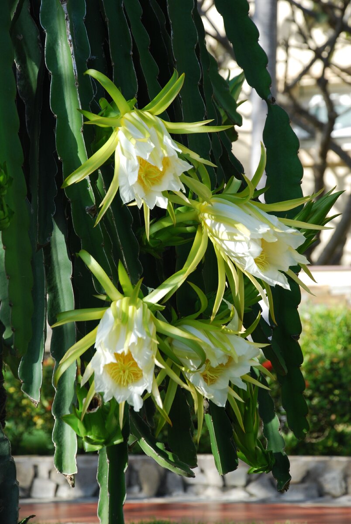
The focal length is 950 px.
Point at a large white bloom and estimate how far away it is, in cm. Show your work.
Location: (125, 352)
Opposite edges: (121, 401), (129, 298)
Size in the image = √((129 - 121)² + (401 - 298)²) = 103 px
True size ≈ 16.8 cm
Depth = focal length · true size / size in the image = 950 · 16.8 / 103 = 155.0 cm
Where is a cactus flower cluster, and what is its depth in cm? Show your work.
Location: (149, 313)
Opposite edges: (173, 75), (199, 431)
Size in the image = √((199 - 173)² + (431 - 75)²) = 357 px
True size ≈ 61.4 cm
Depth = focal length · true size / size in the image = 950 · 61.4 / 357 = 163.4 cm
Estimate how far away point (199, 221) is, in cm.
172.5
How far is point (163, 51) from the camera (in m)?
2.170
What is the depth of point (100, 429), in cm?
170.7
